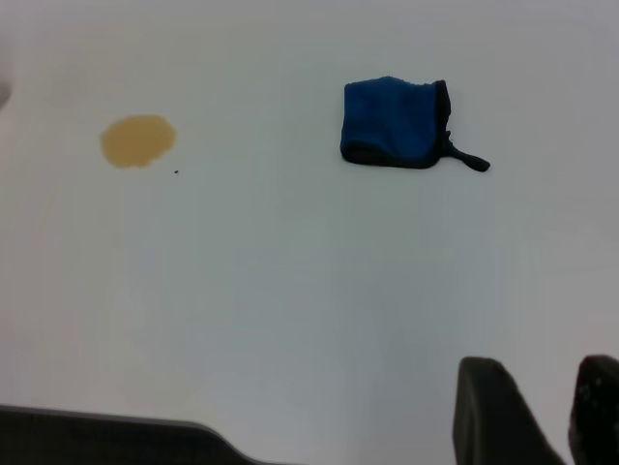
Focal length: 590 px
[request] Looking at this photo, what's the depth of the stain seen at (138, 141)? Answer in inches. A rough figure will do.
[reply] 24 inches.
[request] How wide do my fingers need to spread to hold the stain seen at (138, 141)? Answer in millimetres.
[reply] 78 millimetres.
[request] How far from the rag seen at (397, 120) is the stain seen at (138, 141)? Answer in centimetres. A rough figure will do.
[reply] 27 centimetres.
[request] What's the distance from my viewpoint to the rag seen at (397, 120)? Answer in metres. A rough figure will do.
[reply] 0.61 metres.
